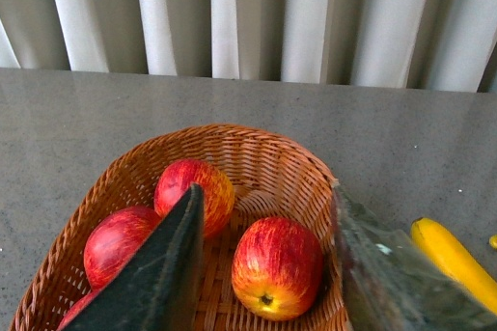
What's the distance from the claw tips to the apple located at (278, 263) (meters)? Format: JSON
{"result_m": 0.192}
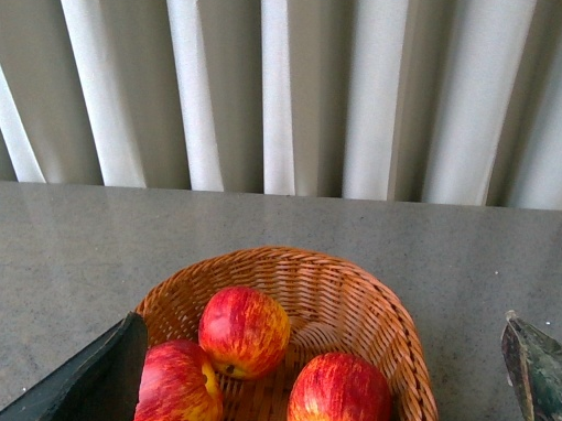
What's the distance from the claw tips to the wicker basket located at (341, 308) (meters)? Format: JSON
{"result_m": 0.322}
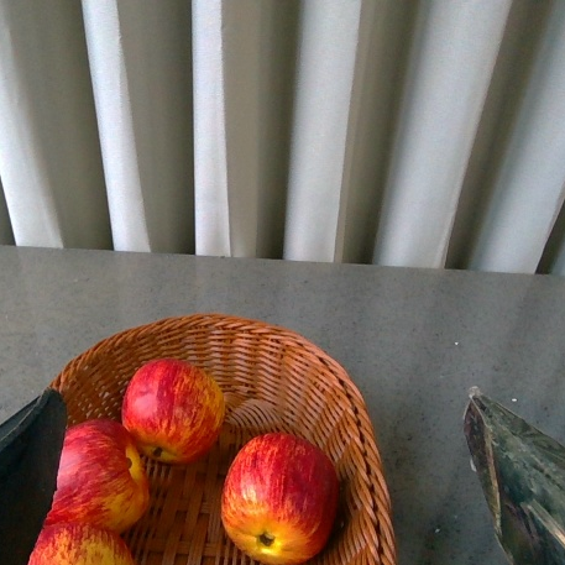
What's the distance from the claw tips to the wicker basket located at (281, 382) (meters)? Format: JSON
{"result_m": 0.322}
